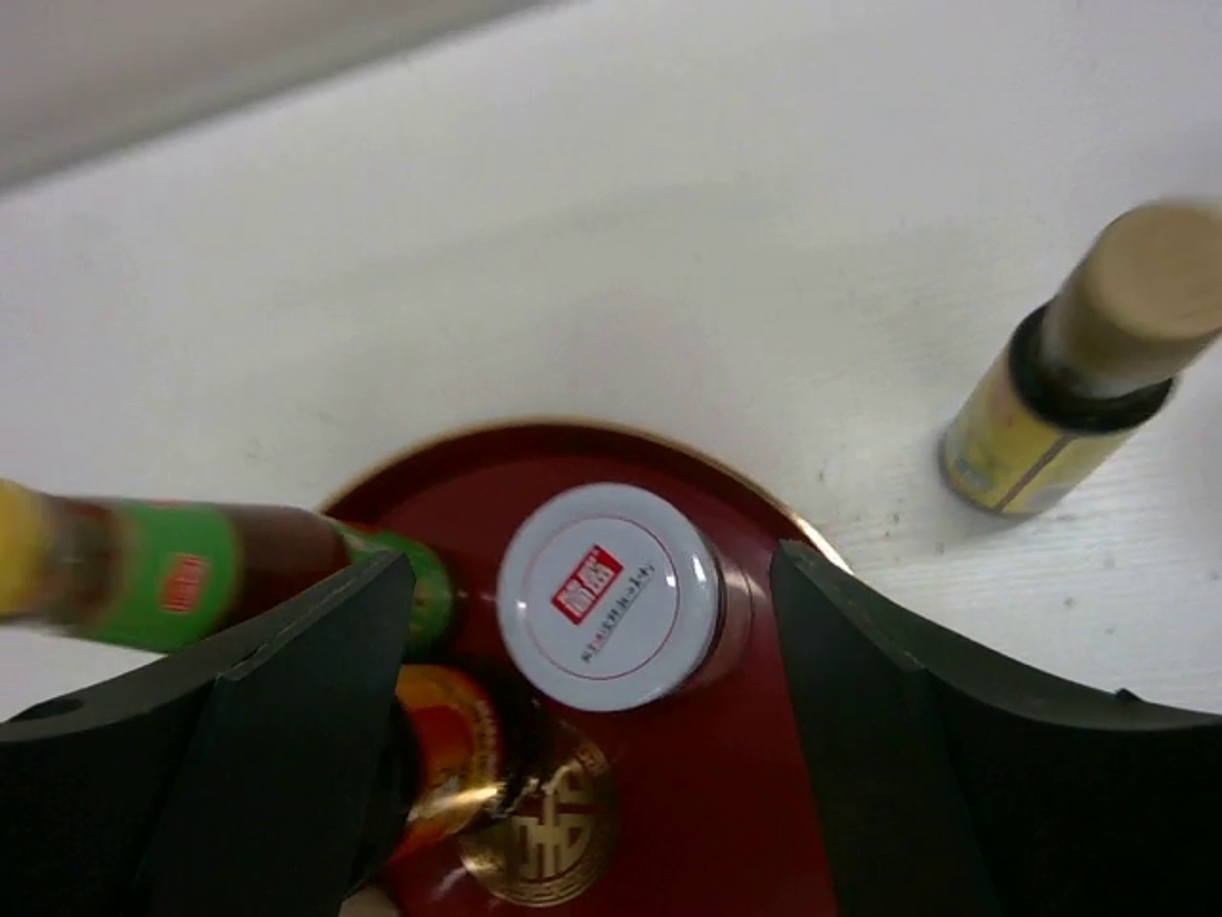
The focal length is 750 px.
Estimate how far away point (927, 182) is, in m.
0.31
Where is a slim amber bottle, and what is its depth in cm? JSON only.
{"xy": [1070, 373], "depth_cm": 16.5}
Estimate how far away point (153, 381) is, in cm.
41.0
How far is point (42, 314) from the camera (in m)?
0.45
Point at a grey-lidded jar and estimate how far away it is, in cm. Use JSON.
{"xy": [611, 597], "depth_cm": 20.7}
